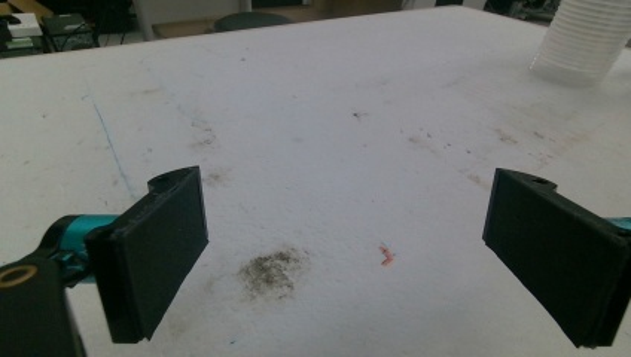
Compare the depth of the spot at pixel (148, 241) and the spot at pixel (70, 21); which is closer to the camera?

the spot at pixel (148, 241)

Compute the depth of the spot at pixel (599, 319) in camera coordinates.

65 mm

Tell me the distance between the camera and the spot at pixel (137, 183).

184 mm

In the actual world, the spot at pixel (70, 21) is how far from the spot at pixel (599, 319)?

1841 mm

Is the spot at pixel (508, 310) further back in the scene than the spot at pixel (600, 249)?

yes

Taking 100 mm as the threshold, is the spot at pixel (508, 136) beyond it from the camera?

yes

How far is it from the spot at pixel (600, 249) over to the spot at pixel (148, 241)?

92 mm

